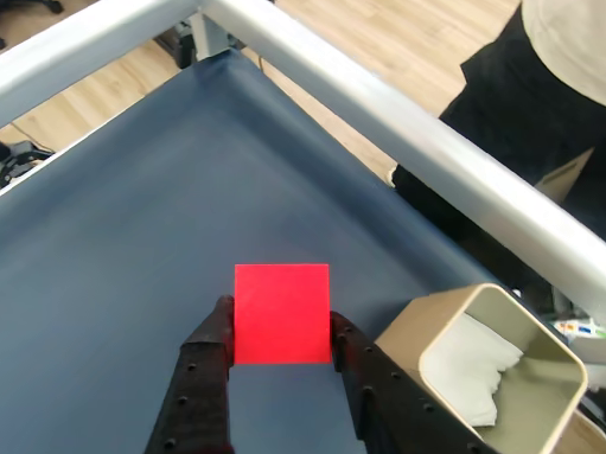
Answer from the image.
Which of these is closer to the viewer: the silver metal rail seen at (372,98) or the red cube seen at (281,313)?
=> The red cube
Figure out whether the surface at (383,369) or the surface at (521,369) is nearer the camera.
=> The surface at (383,369)
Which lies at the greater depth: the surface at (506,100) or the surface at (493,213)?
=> The surface at (506,100)
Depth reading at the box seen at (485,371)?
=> About 0.225 metres
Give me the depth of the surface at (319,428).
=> About 0.221 metres
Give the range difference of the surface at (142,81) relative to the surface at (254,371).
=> About 0.985 metres
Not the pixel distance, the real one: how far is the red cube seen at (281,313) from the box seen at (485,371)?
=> About 0.187 metres
